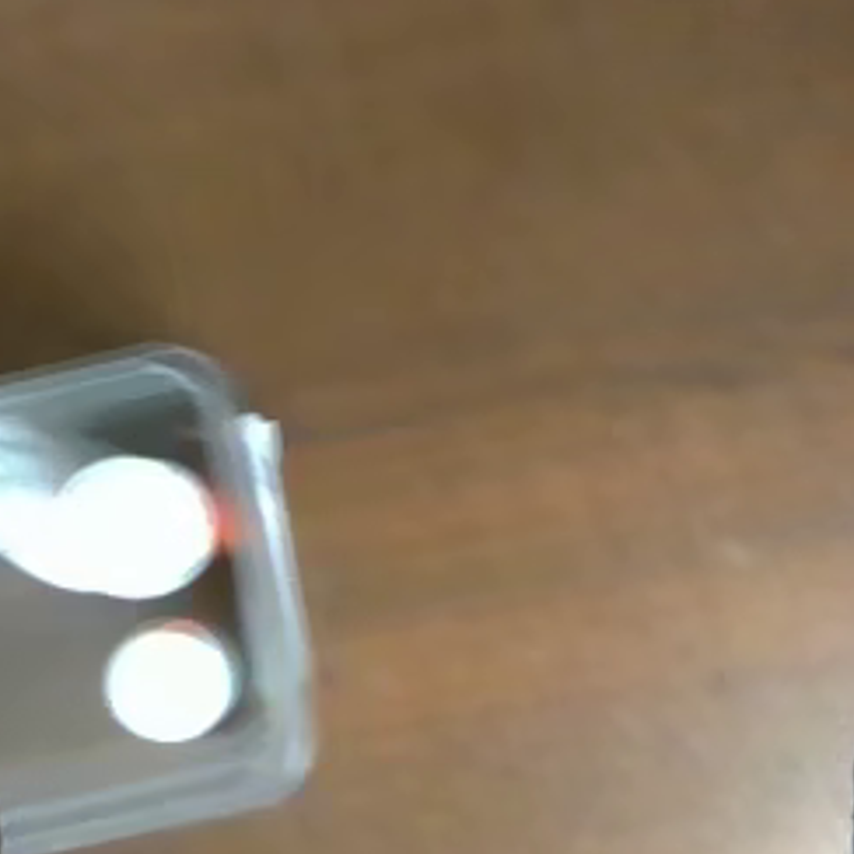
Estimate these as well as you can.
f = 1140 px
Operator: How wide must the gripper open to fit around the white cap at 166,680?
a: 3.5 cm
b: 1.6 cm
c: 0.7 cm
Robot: a
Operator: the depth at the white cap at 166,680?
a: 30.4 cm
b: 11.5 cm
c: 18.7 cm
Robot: a
